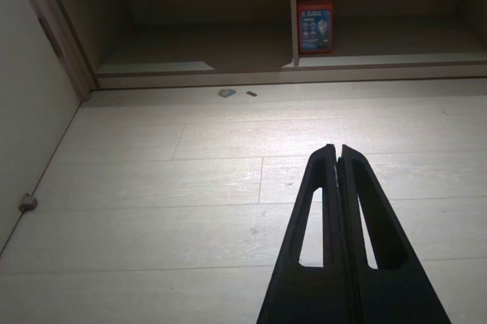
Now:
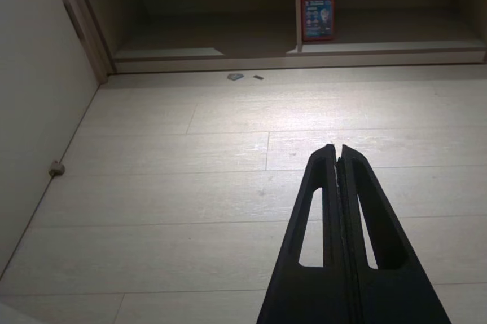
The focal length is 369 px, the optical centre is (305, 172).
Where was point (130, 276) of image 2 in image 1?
out of view
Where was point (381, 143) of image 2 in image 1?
[384, 170]
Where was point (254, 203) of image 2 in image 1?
[245, 244]
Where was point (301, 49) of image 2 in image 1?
[298, 63]
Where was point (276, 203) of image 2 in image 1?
[269, 244]
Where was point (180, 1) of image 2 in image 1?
[169, 9]
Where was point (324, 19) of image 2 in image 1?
[321, 30]
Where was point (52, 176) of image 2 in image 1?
[22, 211]
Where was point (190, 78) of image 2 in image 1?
[178, 95]
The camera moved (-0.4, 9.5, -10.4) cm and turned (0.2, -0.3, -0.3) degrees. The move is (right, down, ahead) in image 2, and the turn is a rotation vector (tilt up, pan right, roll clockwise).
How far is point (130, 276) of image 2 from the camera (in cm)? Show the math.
Same point in image 1: out of view, so can't triangulate
Depth ≈ 86.7 cm
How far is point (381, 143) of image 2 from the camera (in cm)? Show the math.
Same point in image 1: (384, 170)
Lens distortion: small
With the camera's turn undone = (384, 170) rotated by (-0.2, 0.3, 0.3) degrees = (386, 172)
Shift in y = 172 − 143 = 29 px
Pixels from centre = 172 − 172 = 0 px
Depth = (focal length × move down − pixels from centre × move ahead) ÷ shift = (369 × 9.5 − 0 × (-10.4)) ÷ 29 = (3505.5 − 0) ÷ 29 = 3505.5 ÷ 29 = 120.9 cm
